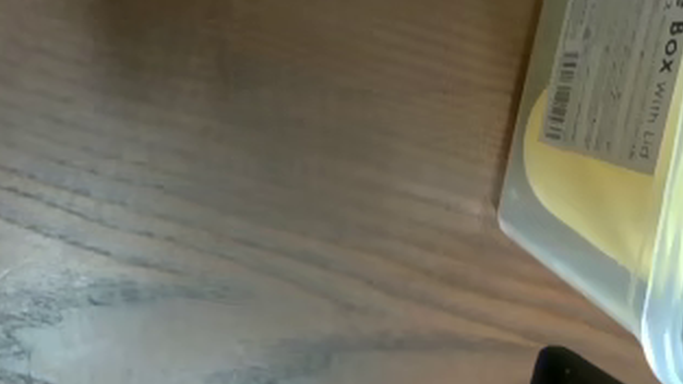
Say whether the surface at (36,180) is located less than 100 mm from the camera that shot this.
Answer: no
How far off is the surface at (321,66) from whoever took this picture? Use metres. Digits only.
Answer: 0.23
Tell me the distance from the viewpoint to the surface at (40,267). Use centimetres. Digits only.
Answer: 22
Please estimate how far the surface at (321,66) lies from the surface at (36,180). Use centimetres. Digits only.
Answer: 10
